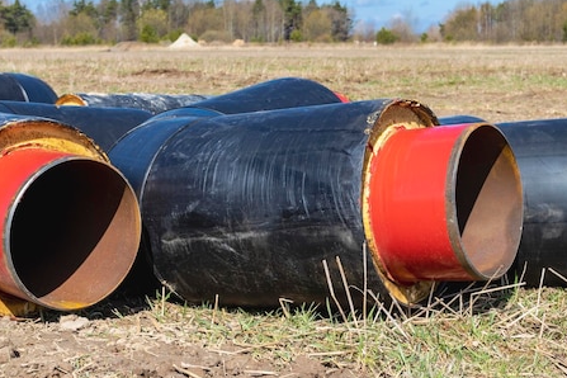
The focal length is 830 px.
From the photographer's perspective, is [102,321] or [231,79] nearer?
[102,321]

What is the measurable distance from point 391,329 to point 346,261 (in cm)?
34

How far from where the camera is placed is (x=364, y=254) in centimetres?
334

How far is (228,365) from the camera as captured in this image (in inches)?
129

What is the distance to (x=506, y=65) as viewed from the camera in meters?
25.2

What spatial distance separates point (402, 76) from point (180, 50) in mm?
37220

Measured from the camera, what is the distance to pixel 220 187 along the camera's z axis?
362 centimetres

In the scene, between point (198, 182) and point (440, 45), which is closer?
point (198, 182)

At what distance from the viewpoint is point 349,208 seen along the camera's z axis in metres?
3.32

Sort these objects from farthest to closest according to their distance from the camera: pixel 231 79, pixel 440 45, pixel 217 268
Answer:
pixel 440 45, pixel 231 79, pixel 217 268

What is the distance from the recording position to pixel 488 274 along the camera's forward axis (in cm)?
368

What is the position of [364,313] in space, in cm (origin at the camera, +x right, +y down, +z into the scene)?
(34, 52, 349)

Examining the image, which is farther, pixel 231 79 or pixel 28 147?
pixel 231 79

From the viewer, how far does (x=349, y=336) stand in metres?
3.42

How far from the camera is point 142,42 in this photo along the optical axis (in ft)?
243

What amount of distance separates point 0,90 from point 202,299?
393 cm

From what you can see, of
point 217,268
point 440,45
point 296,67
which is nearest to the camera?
point 217,268

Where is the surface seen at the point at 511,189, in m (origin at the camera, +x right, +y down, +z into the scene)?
(1.05, 0.00, 3.87)

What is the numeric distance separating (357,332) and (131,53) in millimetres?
44778

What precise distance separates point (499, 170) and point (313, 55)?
36.8 m

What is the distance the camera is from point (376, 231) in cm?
337

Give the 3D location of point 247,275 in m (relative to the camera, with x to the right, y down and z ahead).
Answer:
(-0.16, 0.38, 3.63)

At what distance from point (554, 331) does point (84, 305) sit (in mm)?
2073
